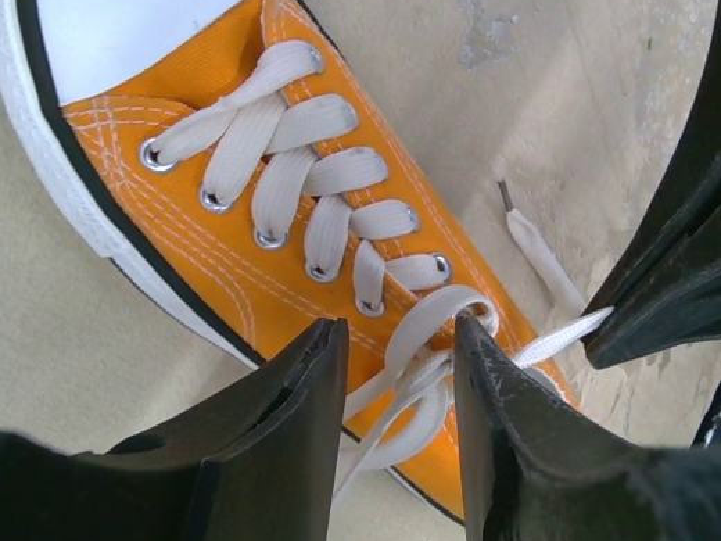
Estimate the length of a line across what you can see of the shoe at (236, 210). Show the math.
True span ~ 8.4 cm
Endpoints: (145, 294), (366, 93)
Apparent span = sqrt((366 - 145)**2 + (294 - 93)**2) = 299 px
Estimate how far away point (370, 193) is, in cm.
16.0
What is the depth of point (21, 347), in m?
0.165
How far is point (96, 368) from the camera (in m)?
0.175
